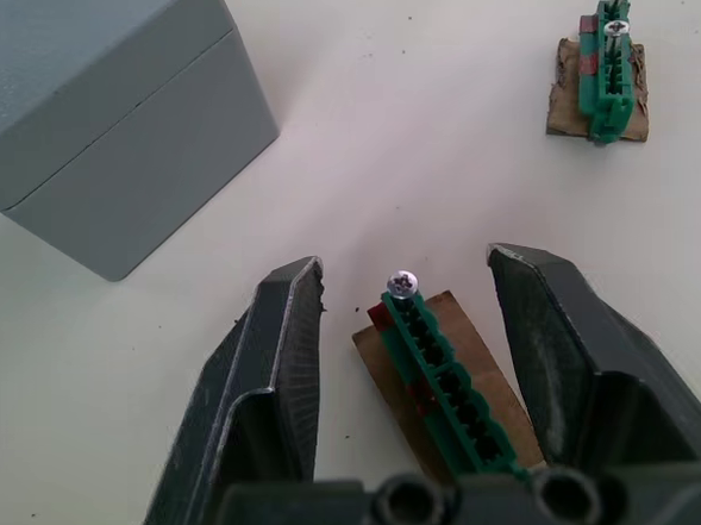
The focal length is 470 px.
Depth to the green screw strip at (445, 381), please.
Approx. 10.1 centimetres.
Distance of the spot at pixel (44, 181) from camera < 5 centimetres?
No.
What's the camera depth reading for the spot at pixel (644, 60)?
Approx. 13.9 centimetres.
